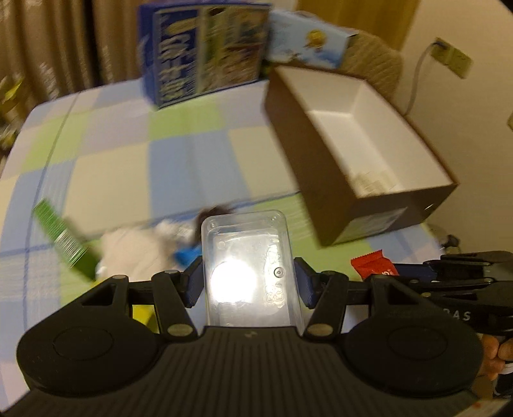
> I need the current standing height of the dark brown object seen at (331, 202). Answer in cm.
11cm
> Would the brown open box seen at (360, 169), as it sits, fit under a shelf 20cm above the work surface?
Yes
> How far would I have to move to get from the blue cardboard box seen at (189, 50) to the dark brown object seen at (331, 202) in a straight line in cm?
39cm
